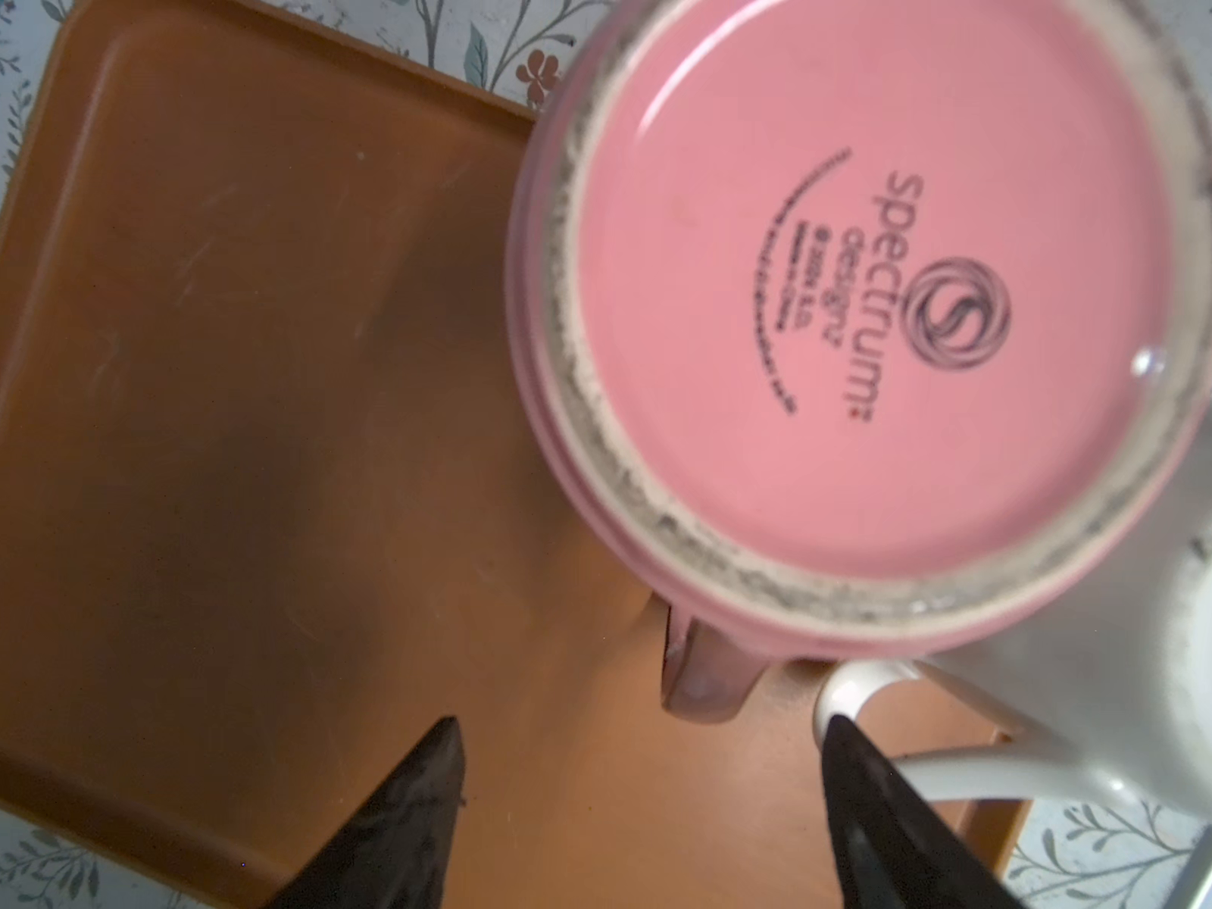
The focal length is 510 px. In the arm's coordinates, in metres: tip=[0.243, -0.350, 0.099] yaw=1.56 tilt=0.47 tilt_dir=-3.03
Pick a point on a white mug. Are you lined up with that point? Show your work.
White mug: pixel (1210, 630)
Going straight down, the gripper lands at: (651, 614)
Error right in the image ~ 0.081 m
Error up in the image ~ 0.028 m, ignoring height (the point only appears below the landing spot because of the viewpoint)
Image right, in the arm's axes = (cos(yaw), sin(yaw)) = (cos(1.56), sin(1.56)) = (0.011, 1.000)
Image up, in the arm's axes = (-sin(yaw), cos(yaw)) = (-1.000, 0.011)
Move = error right * image right + error up * image up = 0.081 * (0.011, 1.000) + 0.028 * (-1.000, 0.011) = (-0.027, 0.081) m
Target = tip + move = (0.243, -0.350) + (-0.027, 0.081) = (0.216, -0.269) m
Distance to move = sqrt((-0.027)**2 + 0.081**2) = 0.085 m
Lined up (within 0.02 m)? 0.085 >= 0.02, so no
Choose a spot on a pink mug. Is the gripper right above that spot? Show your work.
Pink mug: pixel (859, 313)
Going straight down, the gripper lands at: (651, 614)
Error right in the image ~ 0.028 m
Error up in the image ~ 0.065 m
Image right, in the arm's axes = (cos(yaw), sin(yaw)) = (cos(1.56), sin(1.56)) = (0.011, 1.000)
Image up, in the arm's axes = (-sin(yaw), cos(yaw)) = (-1.000, 0.011)
Move = error right * image right + error up * image up = 0.028 * (0.011, 1.000) + 0.065 * (-1.000, 0.011) = (-0.065, 0.029) m
Target = tip + move = (0.243, -0.350) + (-0.065, 0.029) = (0.178, -0.321) m
Distance to move = sqrt((-0.065)**2 + 0.029**2) = 0.071 m
Lined up (within 0.02 m)? 0.071 >= 0.02, so no
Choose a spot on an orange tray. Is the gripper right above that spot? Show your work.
Orange tray: pixel (226, 393)
Going straight down, the gripper lands at: (651, 614)
Error right in the image ~ -0.149 m
Error up in the image ~ 0.071 m
Image right, in the arm's axes = (cos(yaw), sin(yaw)) = (cos(1.56), sin(1.56)) = (0.011, 1.000)
Image up, in the arm's axes = (-sin(yaw), cos(yaw)) = (-1.000, 0.011)
Move = error right * image right + error up * image up = -0.149 * (0.011, 1.000) + 0.071 * (-1.000, 0.011) = (-0.073, -0.148) m
Target = tip + move = (0.243, -0.350) + (-0.073, -0.148) = (0.170, -0.498) m
Distance to move = sqrt((-0.073)**2 + (-0.148)**2) = 0.165 m
Lined up (within 0.02 m)? 0.165 >= 0.02, so no
